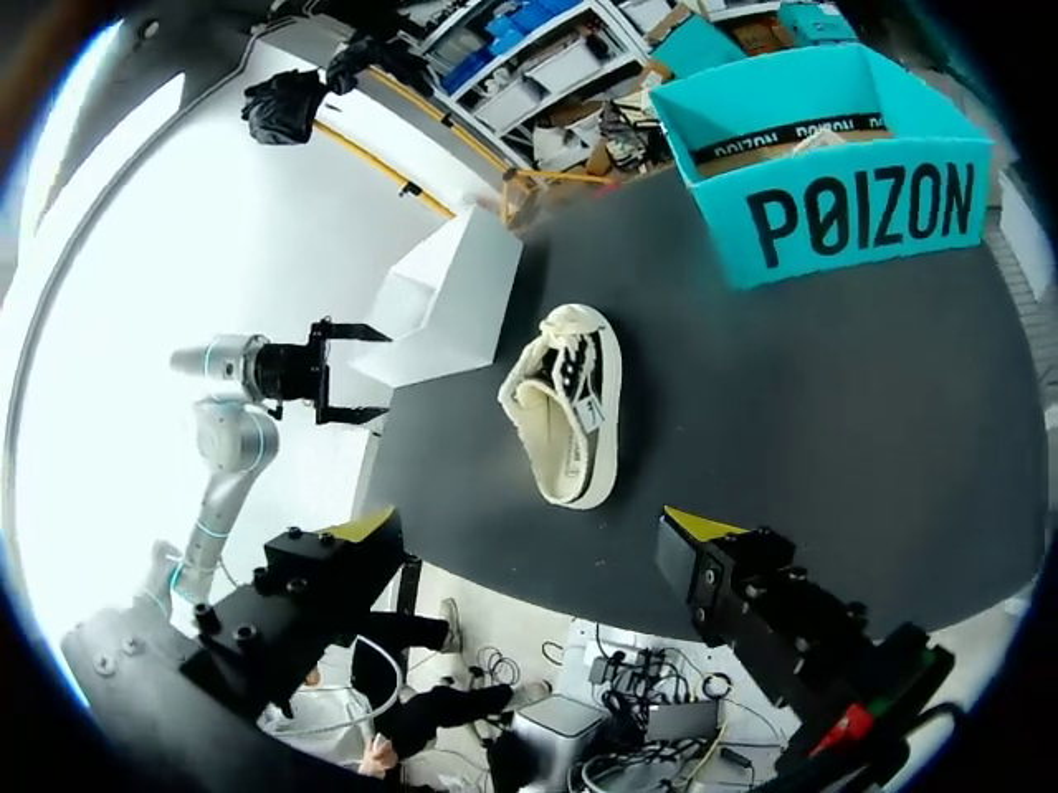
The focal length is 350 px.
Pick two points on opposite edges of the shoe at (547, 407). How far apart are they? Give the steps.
Actual span ≈ 13.2 cm
Opposite edges: (501, 407), (619, 407)
Apparent span = 619 − 501 = 118 px
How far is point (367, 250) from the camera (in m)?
1.67
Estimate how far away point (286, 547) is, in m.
0.06
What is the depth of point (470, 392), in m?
0.60
